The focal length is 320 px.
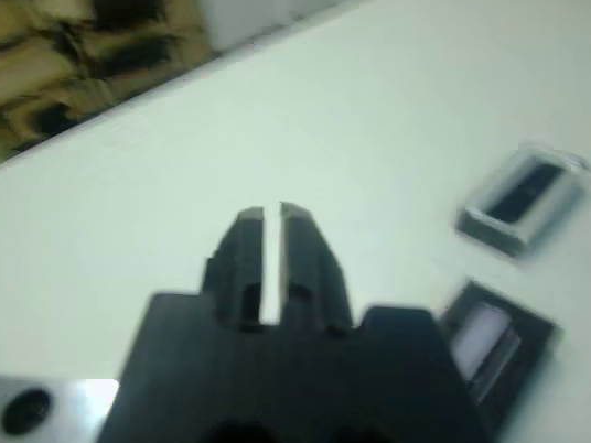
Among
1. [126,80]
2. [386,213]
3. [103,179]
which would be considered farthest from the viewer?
[126,80]

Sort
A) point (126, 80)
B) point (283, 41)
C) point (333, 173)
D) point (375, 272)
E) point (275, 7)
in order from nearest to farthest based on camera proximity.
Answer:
point (375, 272) < point (333, 173) < point (283, 41) < point (126, 80) < point (275, 7)

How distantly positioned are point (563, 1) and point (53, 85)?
8.361ft

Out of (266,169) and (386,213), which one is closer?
(386,213)

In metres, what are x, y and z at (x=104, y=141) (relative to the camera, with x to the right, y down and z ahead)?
(-0.285, -0.119, 0.471)

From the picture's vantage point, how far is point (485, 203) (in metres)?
0.26

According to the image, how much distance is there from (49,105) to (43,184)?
2.22 metres

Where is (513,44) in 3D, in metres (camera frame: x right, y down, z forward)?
(0.292, -0.237, 0.469)

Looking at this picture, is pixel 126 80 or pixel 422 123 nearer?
pixel 422 123

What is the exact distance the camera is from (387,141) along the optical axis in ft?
1.18

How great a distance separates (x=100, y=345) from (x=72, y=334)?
0.03m

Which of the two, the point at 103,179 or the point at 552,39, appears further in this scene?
the point at 552,39

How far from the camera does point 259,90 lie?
0.50 meters

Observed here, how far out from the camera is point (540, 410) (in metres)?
0.18

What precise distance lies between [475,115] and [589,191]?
137mm

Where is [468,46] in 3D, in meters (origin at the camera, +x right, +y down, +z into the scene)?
(0.239, -0.243, 0.484)

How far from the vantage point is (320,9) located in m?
2.63

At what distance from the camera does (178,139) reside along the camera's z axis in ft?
1.44

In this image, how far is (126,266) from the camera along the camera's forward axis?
0.954 ft

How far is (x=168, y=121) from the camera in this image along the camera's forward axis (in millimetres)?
482

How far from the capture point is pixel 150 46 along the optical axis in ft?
6.77

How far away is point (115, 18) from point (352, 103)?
6.931ft

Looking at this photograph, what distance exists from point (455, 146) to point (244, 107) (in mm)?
281
